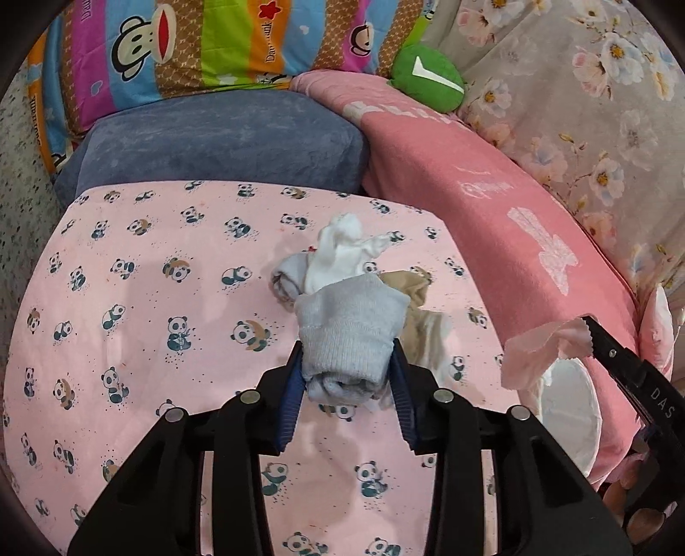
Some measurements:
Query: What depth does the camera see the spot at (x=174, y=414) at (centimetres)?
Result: About 6 cm
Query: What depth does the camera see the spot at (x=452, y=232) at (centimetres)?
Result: About 51 cm
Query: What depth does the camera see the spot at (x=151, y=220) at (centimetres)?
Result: About 27 cm
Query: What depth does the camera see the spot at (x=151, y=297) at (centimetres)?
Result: About 21 cm
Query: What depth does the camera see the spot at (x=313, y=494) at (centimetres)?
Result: About 16 cm
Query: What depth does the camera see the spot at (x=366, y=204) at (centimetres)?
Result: About 40 cm
